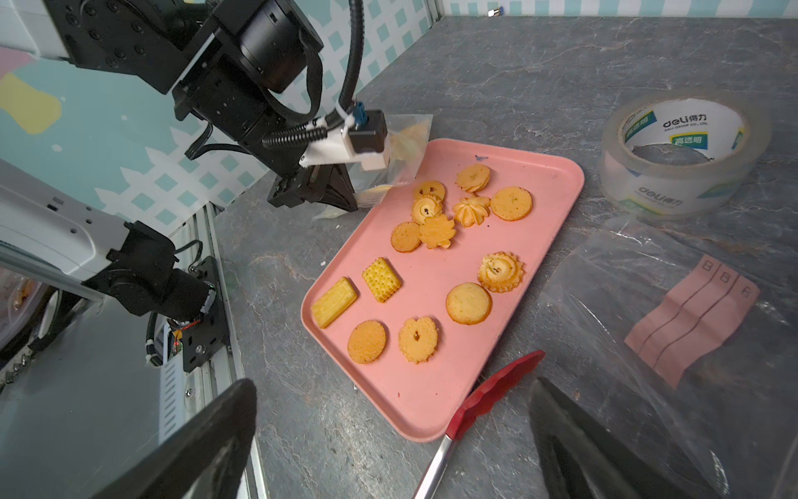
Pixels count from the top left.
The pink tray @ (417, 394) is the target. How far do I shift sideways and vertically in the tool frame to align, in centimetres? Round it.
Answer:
Aligning the claw with the pink tray @ (417, 394) in the gripper frame takes 2 centimetres to the right and 14 centimetres down.
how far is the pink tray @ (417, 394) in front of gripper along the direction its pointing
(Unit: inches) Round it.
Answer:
About 4 inches, forward only.
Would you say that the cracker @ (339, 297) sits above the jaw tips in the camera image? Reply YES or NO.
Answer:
YES.
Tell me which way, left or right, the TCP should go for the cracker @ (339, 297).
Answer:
Confirmed: left.
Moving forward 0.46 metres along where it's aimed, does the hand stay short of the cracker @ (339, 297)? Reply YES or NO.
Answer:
NO.
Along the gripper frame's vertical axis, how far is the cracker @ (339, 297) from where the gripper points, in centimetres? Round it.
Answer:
In the gripper frame, the vertical correction needed to align with the cracker @ (339, 297) is 12 centimetres down.
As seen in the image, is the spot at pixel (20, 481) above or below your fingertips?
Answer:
The spot at pixel (20, 481) appears below the fingertips in the image.
